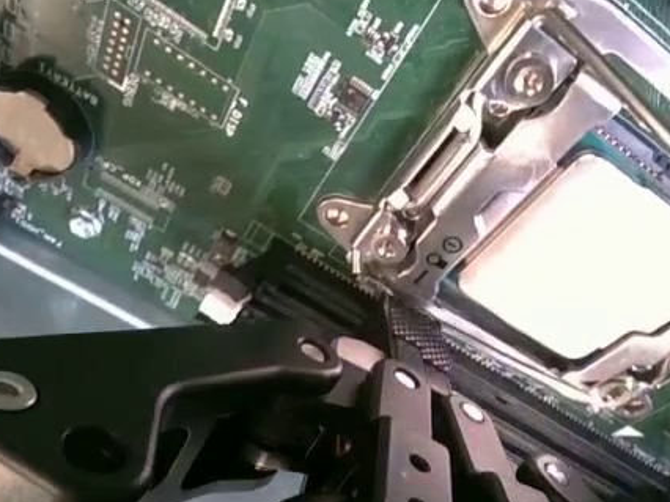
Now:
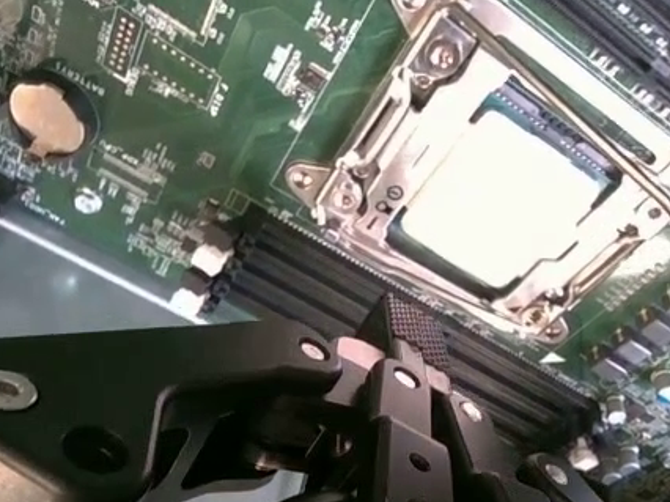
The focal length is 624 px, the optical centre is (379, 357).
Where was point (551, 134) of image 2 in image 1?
[666, 185]
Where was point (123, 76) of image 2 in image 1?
[120, 83]
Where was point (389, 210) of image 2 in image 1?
[443, 263]
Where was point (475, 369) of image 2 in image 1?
[532, 437]
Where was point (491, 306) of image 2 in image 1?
[562, 376]
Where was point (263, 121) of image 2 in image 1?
[290, 145]
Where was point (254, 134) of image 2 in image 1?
[279, 159]
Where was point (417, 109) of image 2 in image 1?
[489, 145]
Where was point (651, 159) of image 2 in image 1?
out of view
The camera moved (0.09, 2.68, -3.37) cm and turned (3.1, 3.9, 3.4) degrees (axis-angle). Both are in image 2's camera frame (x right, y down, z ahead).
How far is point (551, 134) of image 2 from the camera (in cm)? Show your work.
Same point in image 1: (666, 185)
Lens distortion: small
Corrected for the turn = (666, 185) rotated by (-3.1, -3.9, -3.4) degrees = (603, 210)
Shift in y = 210 - 134 = 76 px
Pixels from centre = 210 - 357 = -147 px
Depth = (focal length * move down - pixels from centre * move ahead) / shift = (624 * 2.68 - (-147) * (-3.37)) / 76 = (1672.32 - 495.39) / 76 = 1176.93 / 76 = 15.5 cm
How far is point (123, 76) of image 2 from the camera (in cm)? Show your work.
Same point in image 1: (120, 83)
Lens distortion: small
Corrected for the turn = (120, 83) rotated by (-3.1, -3.9, -3.4) degrees = (60, 131)
Shift in x = 60 - 123 = -63 px
Pixels from centre = 60 - 379 = -319 px
Depth = (focal length * move right - pixels from centre * move ahead) / shift = (624 * 0.09 - (-319) * (-3.37)) / (-63) = (56.16 - 1075.03) / (-63) = -1018.87 / (-63) = 16.2 cm
